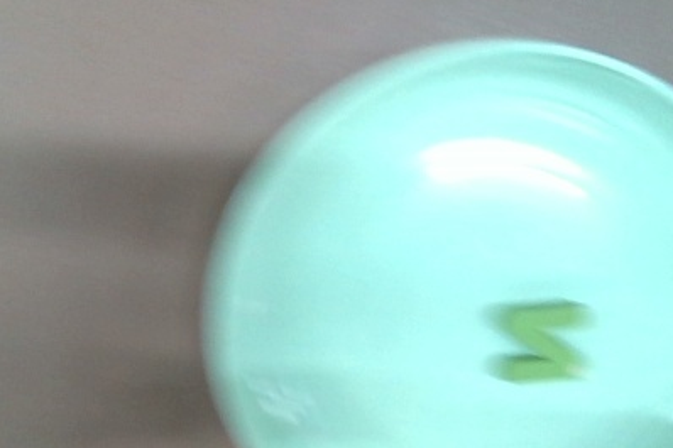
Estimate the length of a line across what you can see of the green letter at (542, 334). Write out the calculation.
Real size ≈ 2.9 cm
Opposite edges: (542, 305), (542, 379)
Size in pixels = 379 - 305 = 74 px
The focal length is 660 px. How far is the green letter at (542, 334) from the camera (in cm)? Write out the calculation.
Distance = focal length * real size / size in pixels = 660 * 2.9 / 74 = 25.9 cm
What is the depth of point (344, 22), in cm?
23.1
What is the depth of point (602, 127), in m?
0.227
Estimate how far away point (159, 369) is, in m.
0.264
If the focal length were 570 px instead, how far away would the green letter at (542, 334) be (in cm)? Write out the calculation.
Distance = focal length * real size / size in pixels = 570 * 2.9 / 74 = 22.3 cm
